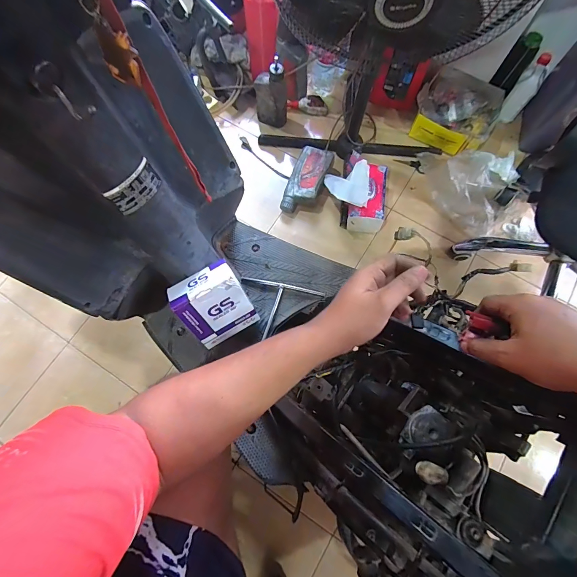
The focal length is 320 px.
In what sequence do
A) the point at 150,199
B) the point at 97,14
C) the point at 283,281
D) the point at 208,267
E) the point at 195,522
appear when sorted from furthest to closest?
the point at 283,281 > the point at 208,267 > the point at 150,199 > the point at 195,522 > the point at 97,14

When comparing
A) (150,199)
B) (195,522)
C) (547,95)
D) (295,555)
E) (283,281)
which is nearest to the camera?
(195,522)

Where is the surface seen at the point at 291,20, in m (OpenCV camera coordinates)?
(0.006, -0.501, 0.595)

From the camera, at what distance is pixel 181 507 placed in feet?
1.164

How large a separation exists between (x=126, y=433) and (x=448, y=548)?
321 millimetres

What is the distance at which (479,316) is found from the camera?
1.107ft

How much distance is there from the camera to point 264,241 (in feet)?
2.508

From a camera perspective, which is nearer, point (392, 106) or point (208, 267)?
point (208, 267)

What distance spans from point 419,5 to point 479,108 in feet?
2.634

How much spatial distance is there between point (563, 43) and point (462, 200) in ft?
1.831

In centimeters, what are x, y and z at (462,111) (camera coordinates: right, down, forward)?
(57.8, -59.0, 105.9)

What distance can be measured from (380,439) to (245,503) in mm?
534

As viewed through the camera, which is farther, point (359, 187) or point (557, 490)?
point (359, 187)

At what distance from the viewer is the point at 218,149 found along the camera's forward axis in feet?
1.910

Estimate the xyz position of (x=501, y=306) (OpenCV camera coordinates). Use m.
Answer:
(0.209, 0.017, 0.313)

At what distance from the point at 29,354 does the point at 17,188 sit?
747mm

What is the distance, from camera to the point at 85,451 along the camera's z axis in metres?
0.252

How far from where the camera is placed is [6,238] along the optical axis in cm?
44.6

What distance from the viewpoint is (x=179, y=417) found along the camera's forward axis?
0.307m

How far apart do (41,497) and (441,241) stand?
106.9cm

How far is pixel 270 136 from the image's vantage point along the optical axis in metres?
1.114

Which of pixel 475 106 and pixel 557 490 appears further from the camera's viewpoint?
pixel 475 106

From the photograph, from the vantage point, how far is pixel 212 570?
1.197 feet
